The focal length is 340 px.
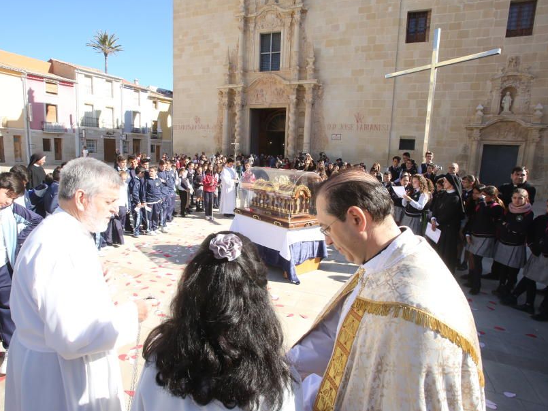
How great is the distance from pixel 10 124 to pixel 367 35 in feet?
89.0

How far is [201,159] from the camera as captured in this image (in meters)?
15.0

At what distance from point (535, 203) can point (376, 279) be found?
1612cm

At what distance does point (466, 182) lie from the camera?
6.40 m

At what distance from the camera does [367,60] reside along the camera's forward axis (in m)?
15.5

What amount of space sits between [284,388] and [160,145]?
4120 cm

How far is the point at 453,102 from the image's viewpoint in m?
14.6

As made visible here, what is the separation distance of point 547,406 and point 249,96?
55.0 ft

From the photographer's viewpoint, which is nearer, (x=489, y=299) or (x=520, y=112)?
(x=489, y=299)

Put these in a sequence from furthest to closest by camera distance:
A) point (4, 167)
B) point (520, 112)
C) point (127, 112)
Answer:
1. point (127, 112)
2. point (4, 167)
3. point (520, 112)

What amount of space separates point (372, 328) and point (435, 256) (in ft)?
1.37

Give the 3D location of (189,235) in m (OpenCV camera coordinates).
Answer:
(-2.19, 0.76, 8.56)

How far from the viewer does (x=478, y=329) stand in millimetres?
4442

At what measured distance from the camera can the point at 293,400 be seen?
1.16m

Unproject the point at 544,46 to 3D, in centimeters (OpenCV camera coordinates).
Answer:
(1025, -605, 1341)

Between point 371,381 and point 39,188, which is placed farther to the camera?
point 39,188

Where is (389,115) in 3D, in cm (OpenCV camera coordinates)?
(515, -407, 1548)

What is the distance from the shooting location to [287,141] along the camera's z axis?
1722cm

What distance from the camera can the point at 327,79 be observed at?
1624 centimetres

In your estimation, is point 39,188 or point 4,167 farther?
point 4,167

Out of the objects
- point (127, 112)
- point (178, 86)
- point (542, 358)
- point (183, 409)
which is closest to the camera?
point (183, 409)

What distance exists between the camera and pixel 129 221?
8.18m

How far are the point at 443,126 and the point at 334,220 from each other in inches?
608
